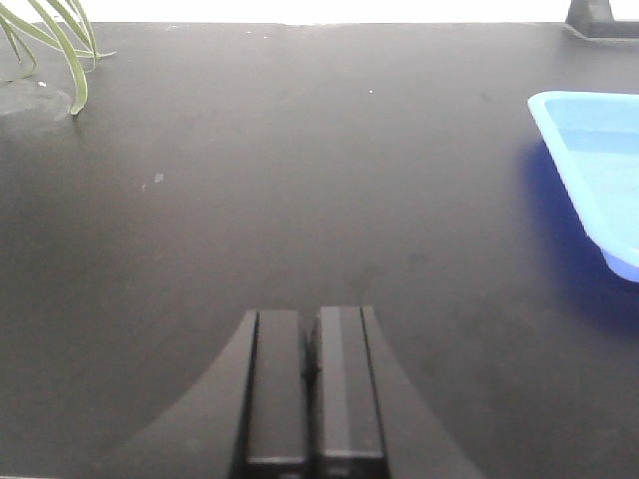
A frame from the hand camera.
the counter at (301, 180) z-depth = 41 centimetres
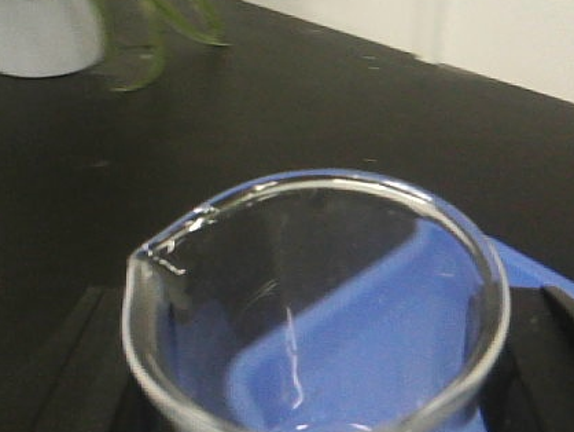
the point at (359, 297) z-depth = 14 centimetres
